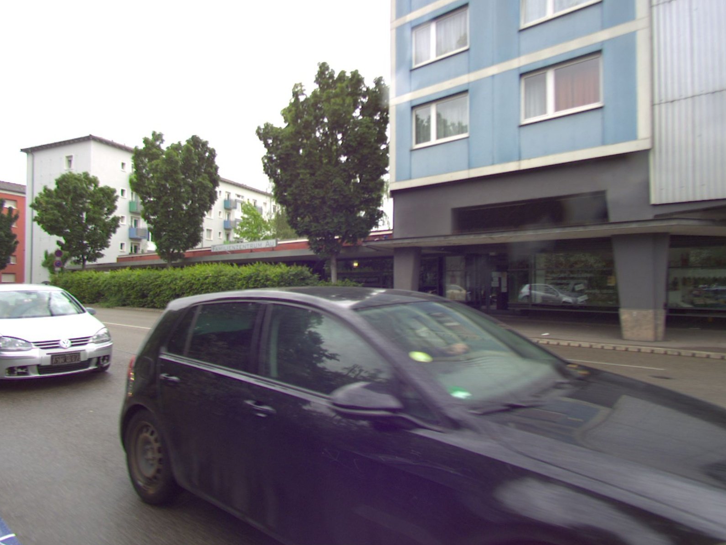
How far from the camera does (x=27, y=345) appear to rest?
19.2 ft

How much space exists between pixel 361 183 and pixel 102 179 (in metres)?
37.3

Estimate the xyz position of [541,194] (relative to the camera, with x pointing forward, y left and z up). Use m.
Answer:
(13.36, -5.04, 2.16)

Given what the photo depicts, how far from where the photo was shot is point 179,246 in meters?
26.9

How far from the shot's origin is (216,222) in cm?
5992

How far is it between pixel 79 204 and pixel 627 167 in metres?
35.9

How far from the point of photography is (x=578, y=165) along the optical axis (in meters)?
12.8

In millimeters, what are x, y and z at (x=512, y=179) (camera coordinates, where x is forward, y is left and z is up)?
(13869, -4393, 2704)

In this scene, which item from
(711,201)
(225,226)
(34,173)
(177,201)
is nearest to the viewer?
(711,201)

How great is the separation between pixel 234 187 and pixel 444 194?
5313cm

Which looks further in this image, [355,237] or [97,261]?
[97,261]

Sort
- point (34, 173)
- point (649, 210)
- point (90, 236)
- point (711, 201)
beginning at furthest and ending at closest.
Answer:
point (34, 173) > point (90, 236) > point (649, 210) > point (711, 201)

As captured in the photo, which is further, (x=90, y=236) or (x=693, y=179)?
(x=90, y=236)

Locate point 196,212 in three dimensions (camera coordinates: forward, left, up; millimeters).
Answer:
(26771, 10064, 3537)

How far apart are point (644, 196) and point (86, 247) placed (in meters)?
36.9

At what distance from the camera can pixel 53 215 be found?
1282 inches

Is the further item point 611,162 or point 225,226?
point 225,226

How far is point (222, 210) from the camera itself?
61.1m

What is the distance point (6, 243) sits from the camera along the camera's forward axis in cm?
4577

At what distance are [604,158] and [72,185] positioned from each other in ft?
118

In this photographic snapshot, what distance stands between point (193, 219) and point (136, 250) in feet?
79.7

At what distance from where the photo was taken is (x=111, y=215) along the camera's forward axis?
1430 inches

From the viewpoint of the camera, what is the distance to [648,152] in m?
11.8
